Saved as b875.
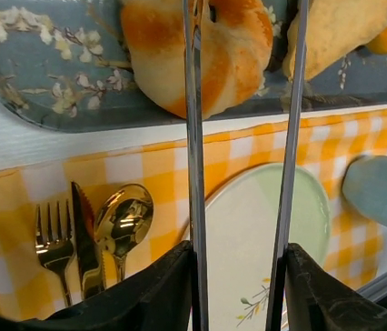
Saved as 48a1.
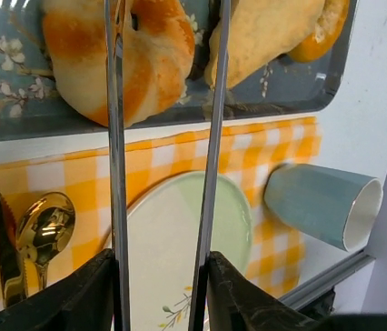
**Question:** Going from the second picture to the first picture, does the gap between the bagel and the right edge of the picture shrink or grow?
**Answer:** shrink

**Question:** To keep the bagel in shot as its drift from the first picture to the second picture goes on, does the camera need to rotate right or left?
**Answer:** left

